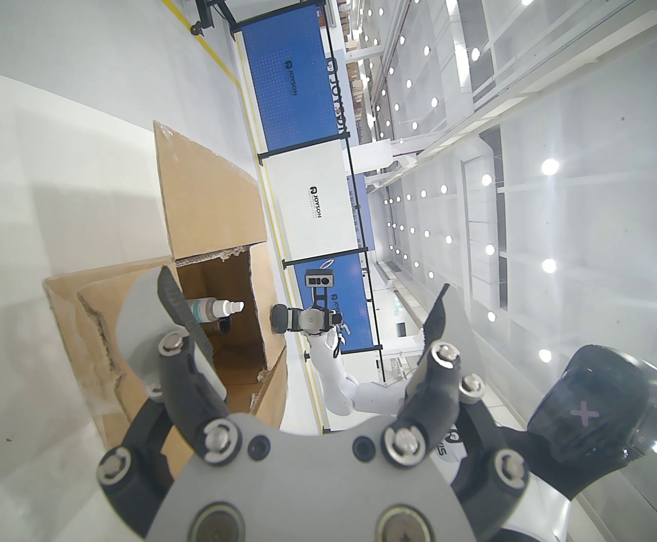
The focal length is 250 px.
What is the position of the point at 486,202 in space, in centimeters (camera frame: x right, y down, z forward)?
(340.9, -143.5, 471.1)

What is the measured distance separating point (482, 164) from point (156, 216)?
591.4 centimetres

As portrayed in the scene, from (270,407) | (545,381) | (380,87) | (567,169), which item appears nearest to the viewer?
(270,407)

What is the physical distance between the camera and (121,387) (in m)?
0.243

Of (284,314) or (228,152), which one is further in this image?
(228,152)

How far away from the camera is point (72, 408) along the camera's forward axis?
23.8 cm

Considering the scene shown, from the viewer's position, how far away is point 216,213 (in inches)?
11.40

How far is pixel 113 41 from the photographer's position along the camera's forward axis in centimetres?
107.9

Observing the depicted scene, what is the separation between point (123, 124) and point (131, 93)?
4.065 ft

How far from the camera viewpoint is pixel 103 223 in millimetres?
315

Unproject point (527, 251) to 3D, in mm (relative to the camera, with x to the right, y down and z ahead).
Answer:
(3686, -406, 4074)

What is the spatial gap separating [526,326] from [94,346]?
5802mm

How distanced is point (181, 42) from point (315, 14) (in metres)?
1.724

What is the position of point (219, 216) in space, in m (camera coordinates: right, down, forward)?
(-0.115, -0.071, 0.296)

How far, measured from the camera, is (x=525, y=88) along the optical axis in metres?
3.155

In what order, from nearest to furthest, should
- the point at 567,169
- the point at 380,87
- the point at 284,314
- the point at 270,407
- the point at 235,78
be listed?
the point at 270,407 → the point at 284,314 → the point at 235,78 → the point at 567,169 → the point at 380,87

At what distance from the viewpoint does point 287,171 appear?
2.974 meters

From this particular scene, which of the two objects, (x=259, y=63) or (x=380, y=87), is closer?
(x=259, y=63)

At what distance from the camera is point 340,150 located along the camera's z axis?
9.285 feet

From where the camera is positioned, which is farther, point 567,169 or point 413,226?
point 413,226

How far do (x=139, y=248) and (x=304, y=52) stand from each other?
11.026 ft

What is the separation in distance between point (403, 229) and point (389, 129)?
293.1cm

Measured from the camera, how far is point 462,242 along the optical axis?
5429 millimetres
